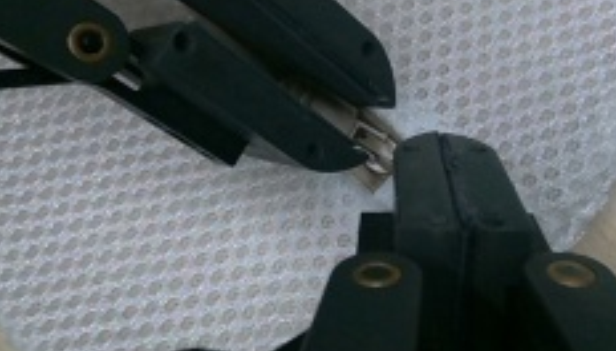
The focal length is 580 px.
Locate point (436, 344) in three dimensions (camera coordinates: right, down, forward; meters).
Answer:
(0.016, 0.021, 0.072)

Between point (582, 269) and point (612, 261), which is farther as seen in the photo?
point (612, 261)

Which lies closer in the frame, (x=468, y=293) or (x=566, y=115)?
(x=468, y=293)

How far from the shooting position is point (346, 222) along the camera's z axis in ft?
0.34

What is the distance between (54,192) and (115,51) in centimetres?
6.0

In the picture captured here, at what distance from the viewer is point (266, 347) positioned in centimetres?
10.3

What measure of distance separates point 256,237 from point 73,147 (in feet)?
0.16

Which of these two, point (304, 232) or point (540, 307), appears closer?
point (540, 307)

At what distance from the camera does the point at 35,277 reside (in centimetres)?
12.0

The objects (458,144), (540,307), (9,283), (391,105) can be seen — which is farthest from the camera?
(9,283)

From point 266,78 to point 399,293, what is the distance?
44 millimetres

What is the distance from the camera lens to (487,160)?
0.08m

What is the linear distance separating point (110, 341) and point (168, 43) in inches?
2.25

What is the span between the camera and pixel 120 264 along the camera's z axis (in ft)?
0.37

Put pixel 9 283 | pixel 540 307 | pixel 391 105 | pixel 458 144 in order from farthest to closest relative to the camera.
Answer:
pixel 9 283 > pixel 391 105 > pixel 458 144 > pixel 540 307

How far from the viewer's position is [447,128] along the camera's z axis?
0.10 meters

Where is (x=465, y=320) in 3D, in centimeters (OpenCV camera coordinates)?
(2.0, 1.8, 7.1)

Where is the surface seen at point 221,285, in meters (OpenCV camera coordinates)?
(-0.015, 0.020, 0.107)

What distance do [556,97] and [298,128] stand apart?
0.158ft

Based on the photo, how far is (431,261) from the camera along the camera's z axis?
7.0 centimetres

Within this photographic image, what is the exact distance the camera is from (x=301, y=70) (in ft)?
0.34

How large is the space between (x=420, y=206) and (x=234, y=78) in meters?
0.04

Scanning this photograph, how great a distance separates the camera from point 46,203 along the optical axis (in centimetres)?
12.7
